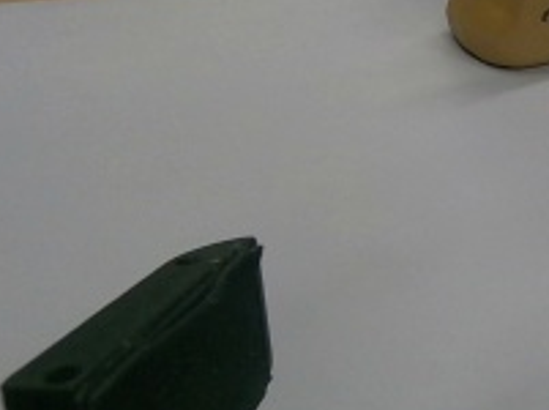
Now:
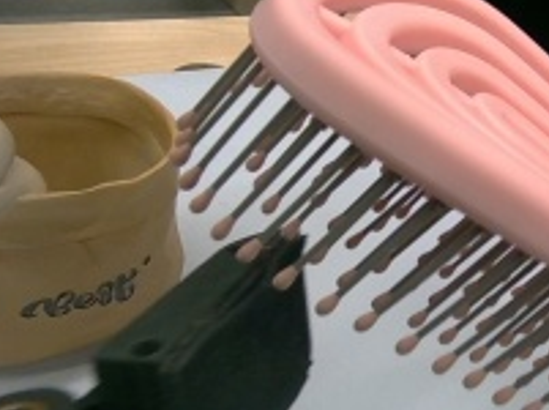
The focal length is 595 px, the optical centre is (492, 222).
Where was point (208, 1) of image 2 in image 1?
out of view
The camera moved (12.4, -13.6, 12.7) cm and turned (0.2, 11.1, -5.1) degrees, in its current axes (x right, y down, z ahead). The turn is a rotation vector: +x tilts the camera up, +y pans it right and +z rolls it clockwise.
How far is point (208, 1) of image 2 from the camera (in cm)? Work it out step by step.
In image 1: out of view, so can't triangulate
Depth ≈ 162.4 cm
